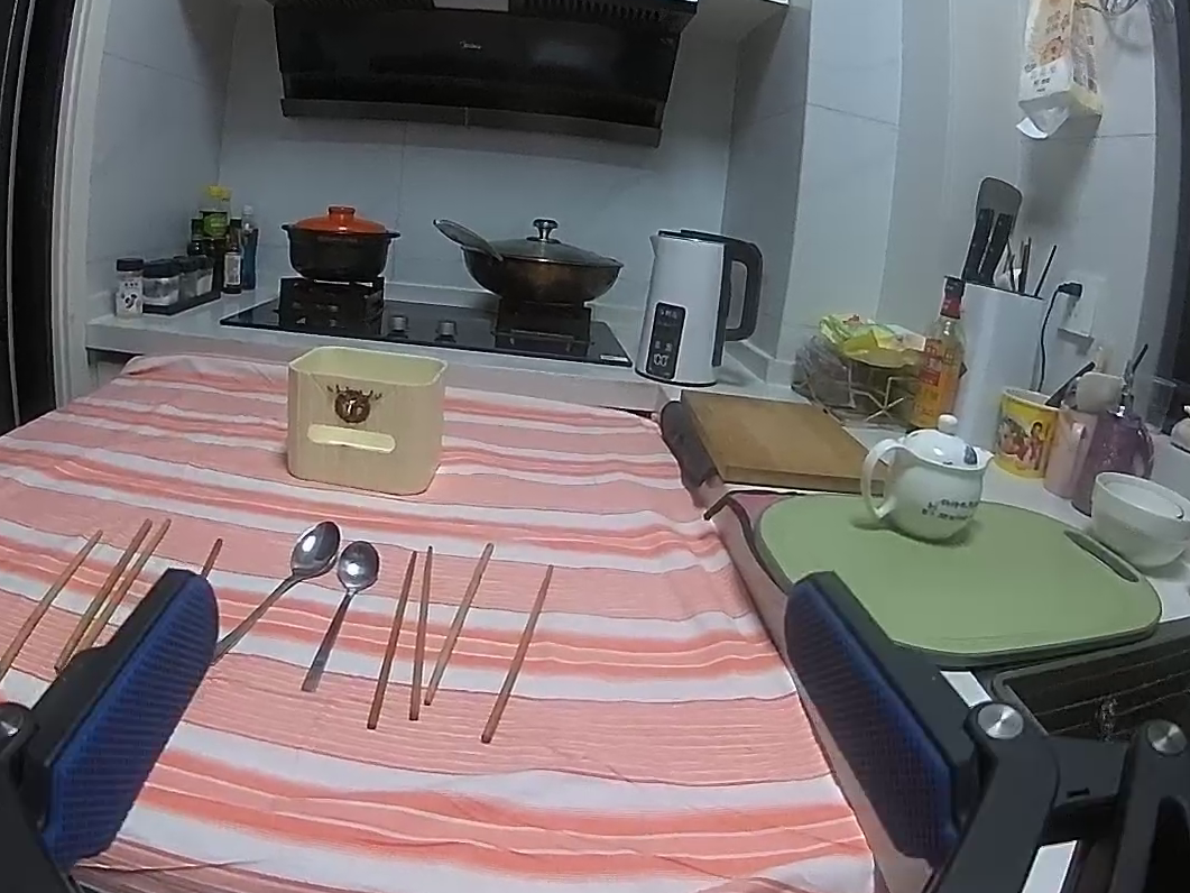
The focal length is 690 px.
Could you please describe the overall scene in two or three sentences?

This is a kitchen with a table or counter covered by a striped pink and white cloth, holding a cream-coloured container, spoons and chopsticks. Behind it are a stove with cookware, a range hood and a white electric kettle, while cutting boards, a small white pot and other kitchen items are on the right. Two blue-padded gripper jaws are visible in the foreground.

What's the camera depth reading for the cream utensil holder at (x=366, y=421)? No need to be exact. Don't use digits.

Seventy-one centimetres.

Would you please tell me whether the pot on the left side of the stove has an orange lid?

Yes, the pot on the left side of the stove has an orange lid.

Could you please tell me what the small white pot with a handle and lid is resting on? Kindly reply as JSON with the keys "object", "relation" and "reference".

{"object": "small white pot with a handle and lid", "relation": "on", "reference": "green cutting board"}

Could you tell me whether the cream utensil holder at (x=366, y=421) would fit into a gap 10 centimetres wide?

No.

